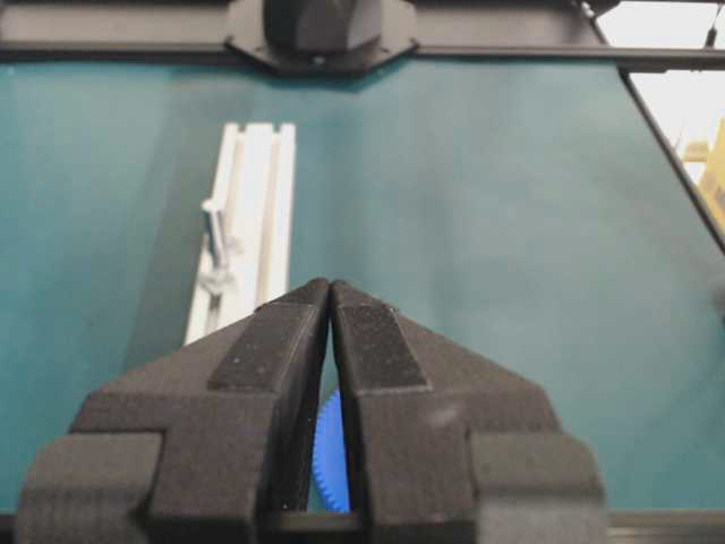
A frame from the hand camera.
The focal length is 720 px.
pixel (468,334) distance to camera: 48.5cm
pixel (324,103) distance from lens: 75.9cm
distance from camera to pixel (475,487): 8.1cm
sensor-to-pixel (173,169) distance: 64.5cm
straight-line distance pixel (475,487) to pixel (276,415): 3.0cm
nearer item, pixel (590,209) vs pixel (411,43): pixel (590,209)
